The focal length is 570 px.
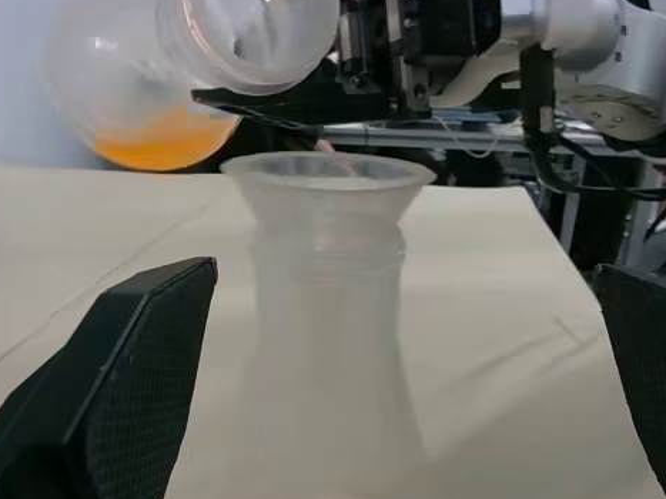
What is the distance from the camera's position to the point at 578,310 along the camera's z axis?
43.1cm

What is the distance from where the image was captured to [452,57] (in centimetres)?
18.5

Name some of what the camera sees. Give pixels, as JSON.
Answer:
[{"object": "funnel", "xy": [328, 183]}]

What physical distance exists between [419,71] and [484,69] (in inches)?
1.26

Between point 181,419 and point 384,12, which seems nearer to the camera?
point 181,419

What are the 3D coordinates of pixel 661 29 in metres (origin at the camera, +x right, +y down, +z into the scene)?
(0.158, -0.107, 0.257)

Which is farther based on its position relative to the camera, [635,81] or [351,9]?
[635,81]

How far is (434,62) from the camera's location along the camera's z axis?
18.8 cm

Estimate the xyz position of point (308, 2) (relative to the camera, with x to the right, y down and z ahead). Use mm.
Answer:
(-7, -73, 165)

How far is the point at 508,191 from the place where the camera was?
739 millimetres

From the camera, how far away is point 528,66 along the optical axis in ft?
0.653

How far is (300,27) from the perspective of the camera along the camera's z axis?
0.552 feet

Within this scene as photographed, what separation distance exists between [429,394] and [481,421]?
0.116 ft

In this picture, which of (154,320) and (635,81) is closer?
(154,320)

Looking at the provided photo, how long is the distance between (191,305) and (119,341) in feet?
0.073

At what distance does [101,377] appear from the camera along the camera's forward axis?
63 mm

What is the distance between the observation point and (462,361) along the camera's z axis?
0.359 m

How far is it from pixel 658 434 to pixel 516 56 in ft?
0.526
